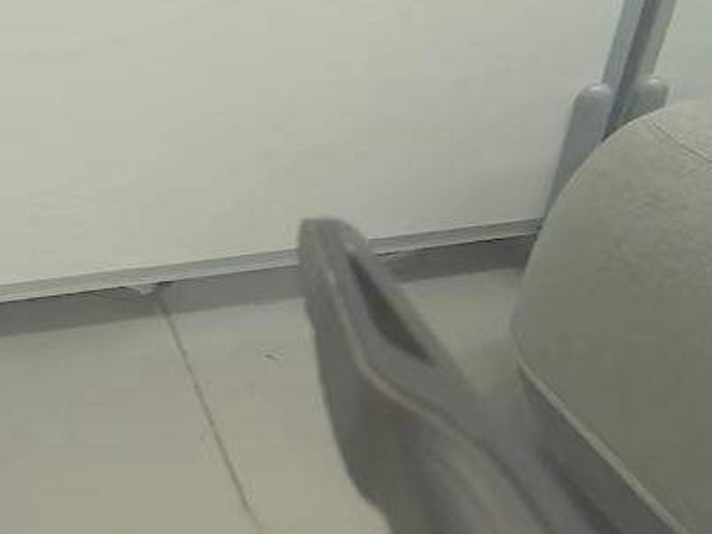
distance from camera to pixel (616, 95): 38.9 in.
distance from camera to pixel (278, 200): 34.4 in.
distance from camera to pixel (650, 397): 25.1 in.
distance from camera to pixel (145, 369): 32.9 in.
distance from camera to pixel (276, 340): 35.4 in.
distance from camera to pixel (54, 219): 30.2 in.
